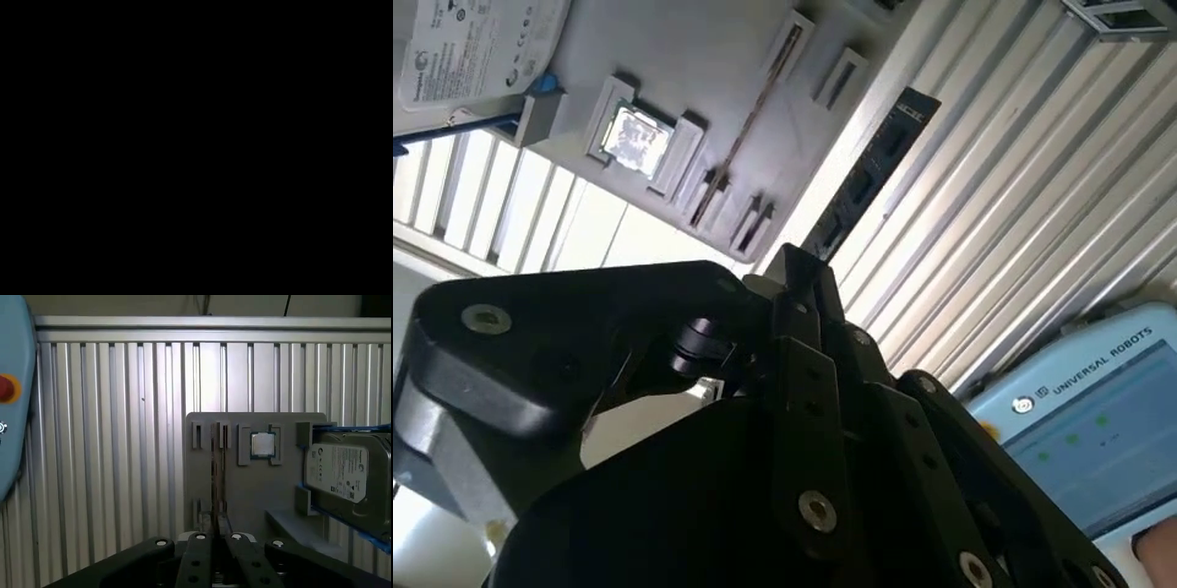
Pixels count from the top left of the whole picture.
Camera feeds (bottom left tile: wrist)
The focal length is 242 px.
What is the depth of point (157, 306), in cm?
34.4
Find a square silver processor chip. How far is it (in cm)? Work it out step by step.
Position in the image: (262, 443)
Edge pixels: (262, 432), (262, 457)
Size in pixels = 457 - 432 = 25 px
Real size ≈ 3.4 cm
Depth = focal length * real size / size in pixels = 242 * 3.4 / 25 = 32.9 cm
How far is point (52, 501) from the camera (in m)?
0.341
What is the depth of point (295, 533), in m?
0.268
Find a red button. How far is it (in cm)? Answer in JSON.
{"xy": [9, 393], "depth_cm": 29.3}
